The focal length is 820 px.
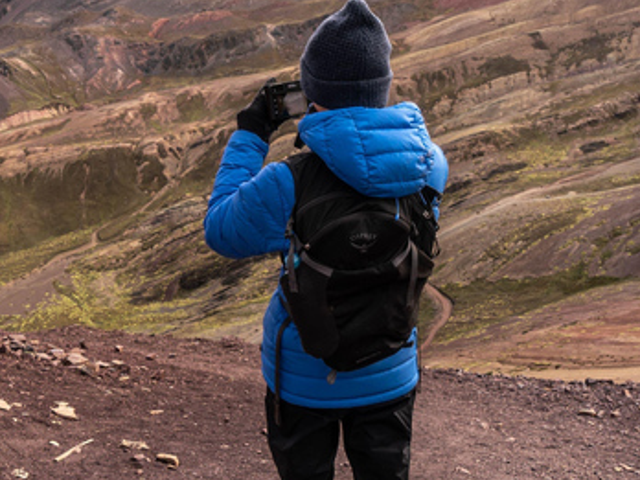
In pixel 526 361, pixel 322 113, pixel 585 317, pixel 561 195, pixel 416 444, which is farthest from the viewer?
pixel 561 195

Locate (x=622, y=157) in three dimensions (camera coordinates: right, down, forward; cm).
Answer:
(2848, -782, 7779)

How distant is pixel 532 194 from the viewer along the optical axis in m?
68.8

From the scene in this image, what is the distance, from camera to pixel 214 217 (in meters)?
4.24

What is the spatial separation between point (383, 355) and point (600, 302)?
40663 mm

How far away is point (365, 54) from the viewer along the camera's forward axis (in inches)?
162

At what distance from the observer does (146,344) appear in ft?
45.2

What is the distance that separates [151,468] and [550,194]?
208ft

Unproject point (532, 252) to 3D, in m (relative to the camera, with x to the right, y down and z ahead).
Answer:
(14.56, 0.87, 56.66)

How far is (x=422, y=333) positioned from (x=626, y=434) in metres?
37.8

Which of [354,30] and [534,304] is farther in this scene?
[534,304]

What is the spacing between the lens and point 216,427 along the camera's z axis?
924 centimetres

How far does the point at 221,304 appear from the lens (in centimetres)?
7029

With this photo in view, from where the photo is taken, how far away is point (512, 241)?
194 ft

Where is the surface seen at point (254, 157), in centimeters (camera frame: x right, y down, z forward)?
(-35, -44, 440)

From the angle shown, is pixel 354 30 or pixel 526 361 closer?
pixel 354 30

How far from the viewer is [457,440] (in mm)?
9078

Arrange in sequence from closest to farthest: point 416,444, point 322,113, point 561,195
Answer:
1. point 322,113
2. point 416,444
3. point 561,195

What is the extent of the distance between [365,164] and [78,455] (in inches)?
205

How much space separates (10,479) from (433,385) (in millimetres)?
7016

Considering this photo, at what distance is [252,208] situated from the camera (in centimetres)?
404

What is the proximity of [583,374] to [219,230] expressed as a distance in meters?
21.7

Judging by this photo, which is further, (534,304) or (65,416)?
(534,304)
